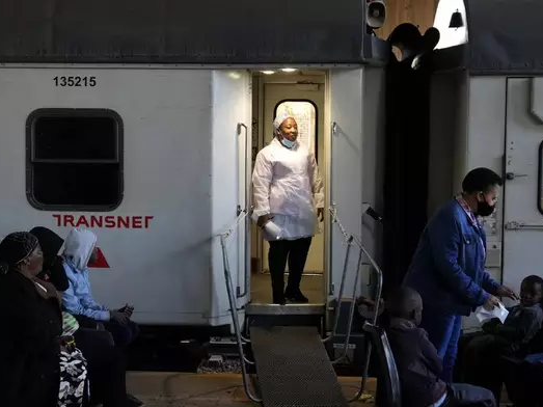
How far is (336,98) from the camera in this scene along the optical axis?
582 cm

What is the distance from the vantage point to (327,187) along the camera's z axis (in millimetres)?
5962

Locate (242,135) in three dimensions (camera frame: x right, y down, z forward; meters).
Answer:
(-0.23, -0.54, 6.07)

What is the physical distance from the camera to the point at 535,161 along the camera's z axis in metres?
5.70

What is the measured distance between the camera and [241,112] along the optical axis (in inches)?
238

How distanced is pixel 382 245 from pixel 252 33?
6.55ft

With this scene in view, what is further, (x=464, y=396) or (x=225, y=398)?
(x=225, y=398)

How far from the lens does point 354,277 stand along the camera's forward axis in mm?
5917

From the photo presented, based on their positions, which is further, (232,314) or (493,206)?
(232,314)

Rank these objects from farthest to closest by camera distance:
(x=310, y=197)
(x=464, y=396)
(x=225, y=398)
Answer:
(x=310, y=197)
(x=225, y=398)
(x=464, y=396)

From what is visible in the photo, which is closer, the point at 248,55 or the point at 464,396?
the point at 464,396

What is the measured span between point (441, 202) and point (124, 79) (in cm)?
272

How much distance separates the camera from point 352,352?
5.91 m

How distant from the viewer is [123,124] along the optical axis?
574 cm

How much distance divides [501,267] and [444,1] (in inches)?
95.7

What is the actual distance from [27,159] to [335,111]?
236 cm

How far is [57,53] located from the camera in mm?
5727

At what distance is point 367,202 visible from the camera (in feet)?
20.2

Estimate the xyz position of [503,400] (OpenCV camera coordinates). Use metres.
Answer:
(1.63, 1.38, 5.37)

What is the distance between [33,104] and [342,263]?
2.63 m

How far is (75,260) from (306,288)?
2695 millimetres

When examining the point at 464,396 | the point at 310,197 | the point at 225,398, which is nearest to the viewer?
the point at 464,396

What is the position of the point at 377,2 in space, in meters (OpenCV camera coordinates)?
(0.84, -1.60, 6.07)
